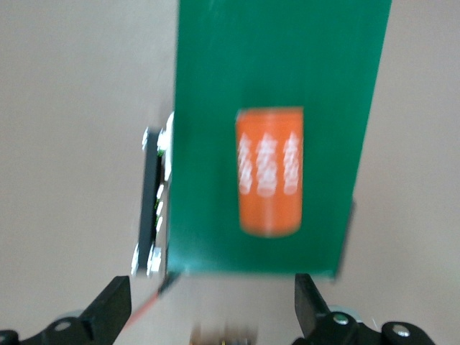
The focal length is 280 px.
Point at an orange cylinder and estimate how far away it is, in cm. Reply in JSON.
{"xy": [269, 173], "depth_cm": 17.8}
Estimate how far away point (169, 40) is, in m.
0.258
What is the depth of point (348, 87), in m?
0.204
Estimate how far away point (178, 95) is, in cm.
20.1
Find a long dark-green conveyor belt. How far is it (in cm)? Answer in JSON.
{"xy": [280, 71], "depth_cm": 20.1}
